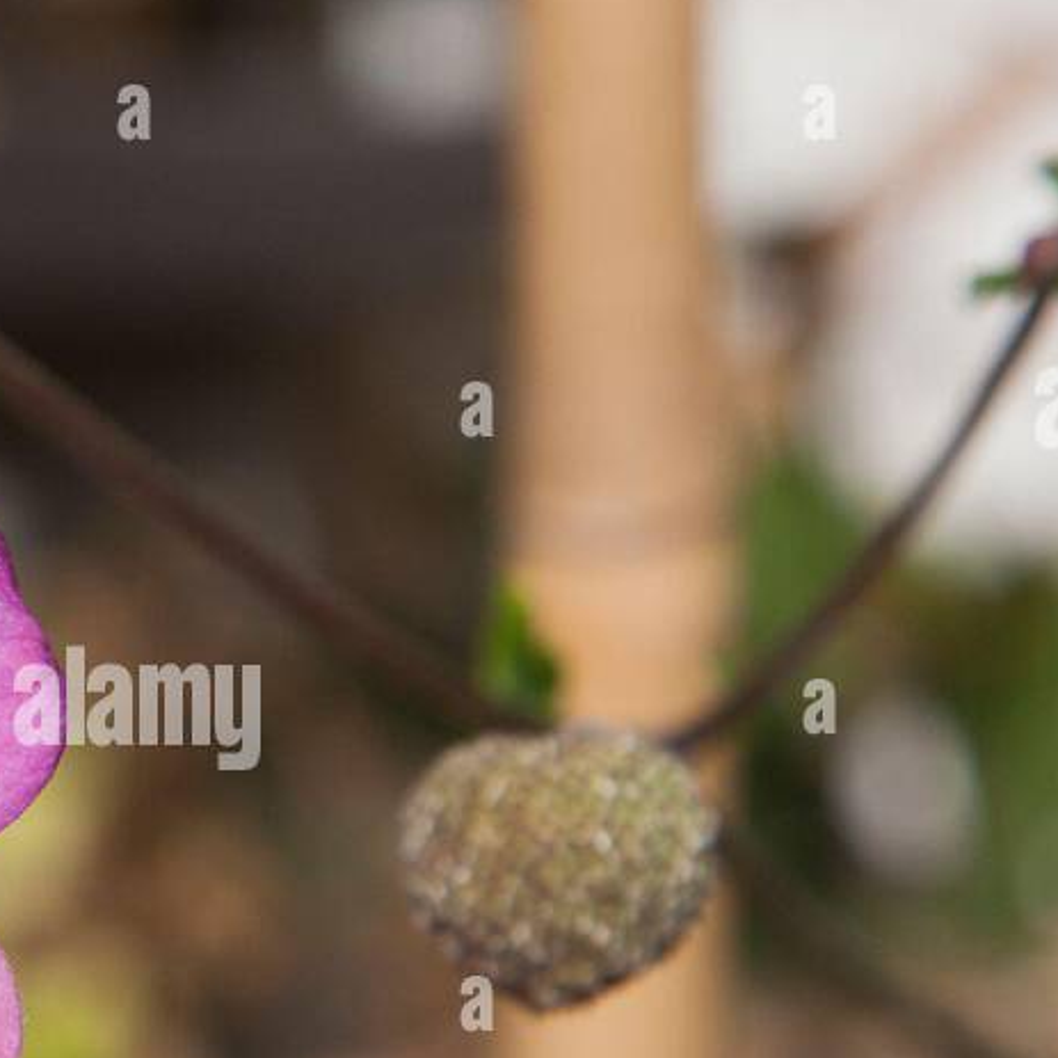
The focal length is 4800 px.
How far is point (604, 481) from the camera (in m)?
0.223
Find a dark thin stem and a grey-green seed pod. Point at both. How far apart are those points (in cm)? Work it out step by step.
Dark thin stem: at (1020, 332), depth ≈ 18.1 cm
Grey-green seed pod: at (556, 860), depth ≈ 17.6 cm
Difference in the image plane ≈ 2.7 cm
Depth difference = 18.1 - 17.6 = 0.5 cm
Straight-line distance = √(difference in the image plane² + depth difference²) = √(2.7² + 0.5²) = 2.7 cm
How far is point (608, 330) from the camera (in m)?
0.220
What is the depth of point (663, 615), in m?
0.225
